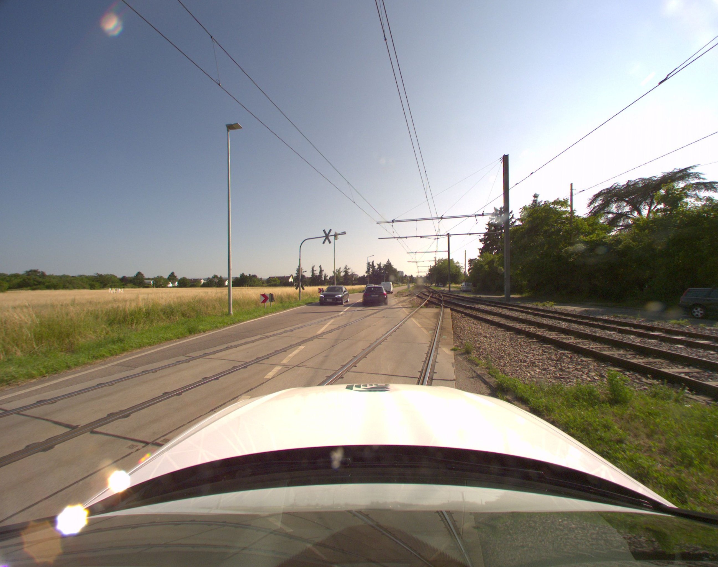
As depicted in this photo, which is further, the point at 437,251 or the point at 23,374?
the point at 437,251

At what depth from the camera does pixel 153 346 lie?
685cm

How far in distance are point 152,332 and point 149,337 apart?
57cm

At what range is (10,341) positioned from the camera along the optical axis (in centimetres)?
566

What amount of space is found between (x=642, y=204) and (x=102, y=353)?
54817 millimetres

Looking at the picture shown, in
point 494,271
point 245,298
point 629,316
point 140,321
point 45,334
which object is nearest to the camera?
point 45,334

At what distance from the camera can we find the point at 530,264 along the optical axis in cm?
2952

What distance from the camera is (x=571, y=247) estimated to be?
24.5 meters

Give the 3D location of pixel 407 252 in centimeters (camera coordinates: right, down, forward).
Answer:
(810, -549, 5032)

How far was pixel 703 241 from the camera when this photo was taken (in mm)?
14880

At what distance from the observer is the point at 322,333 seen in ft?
28.2

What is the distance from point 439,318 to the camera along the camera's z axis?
12.0 meters

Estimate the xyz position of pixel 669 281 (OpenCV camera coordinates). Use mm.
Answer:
(19152, -49, 16865)

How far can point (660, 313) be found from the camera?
14235 mm

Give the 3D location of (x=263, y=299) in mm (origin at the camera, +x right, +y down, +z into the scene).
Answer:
(-5704, 1015, 15193)

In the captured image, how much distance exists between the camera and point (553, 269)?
25958 millimetres

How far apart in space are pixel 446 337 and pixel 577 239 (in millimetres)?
26910

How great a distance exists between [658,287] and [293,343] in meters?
22.8

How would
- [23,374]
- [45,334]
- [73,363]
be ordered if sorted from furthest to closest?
1. [45,334]
2. [73,363]
3. [23,374]

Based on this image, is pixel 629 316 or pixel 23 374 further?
pixel 629 316

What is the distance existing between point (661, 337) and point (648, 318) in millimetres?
4815

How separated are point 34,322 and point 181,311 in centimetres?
435

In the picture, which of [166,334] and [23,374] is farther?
[166,334]
